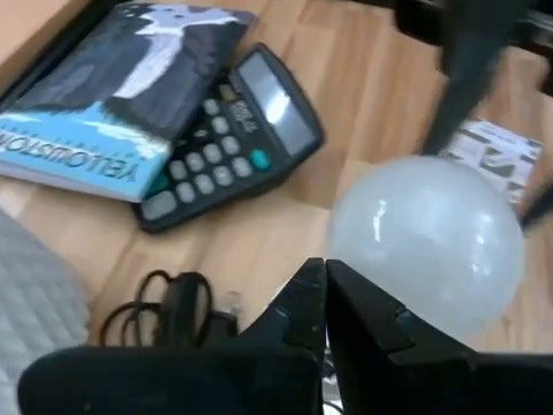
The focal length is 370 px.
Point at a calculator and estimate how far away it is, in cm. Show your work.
Pixel: (254, 136)
Endpoints: (142, 229), (298, 85)
Span in pixels = √((298 - 142)² + (229 - 85)²) = 212 px
Actual span ≈ 14.7 cm
Distance = focal length × actual span / span in pixels = 370 × 14.7 / 212 = 25.7 cm
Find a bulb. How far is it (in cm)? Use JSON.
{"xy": [425, 229], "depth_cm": 10.9}
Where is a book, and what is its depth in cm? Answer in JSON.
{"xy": [82, 138], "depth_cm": 26.4}
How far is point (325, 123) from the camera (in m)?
0.32
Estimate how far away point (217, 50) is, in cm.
31.1
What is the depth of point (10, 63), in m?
0.35
